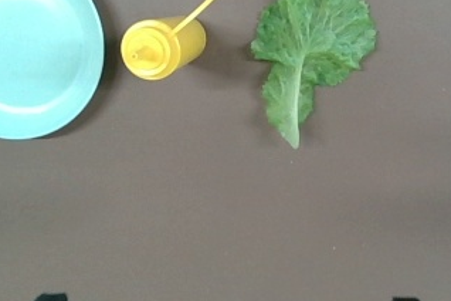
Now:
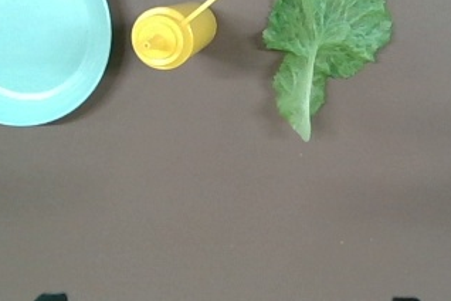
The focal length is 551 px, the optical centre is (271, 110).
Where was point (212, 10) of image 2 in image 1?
[200, 22]
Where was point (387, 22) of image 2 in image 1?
[372, 30]
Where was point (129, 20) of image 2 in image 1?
[120, 34]
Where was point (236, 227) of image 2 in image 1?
[230, 235]
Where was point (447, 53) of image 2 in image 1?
[431, 59]
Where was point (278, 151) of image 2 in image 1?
[269, 158]
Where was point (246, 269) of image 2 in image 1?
[240, 275]
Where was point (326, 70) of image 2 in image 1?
[314, 78]
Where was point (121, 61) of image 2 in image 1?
[114, 74]
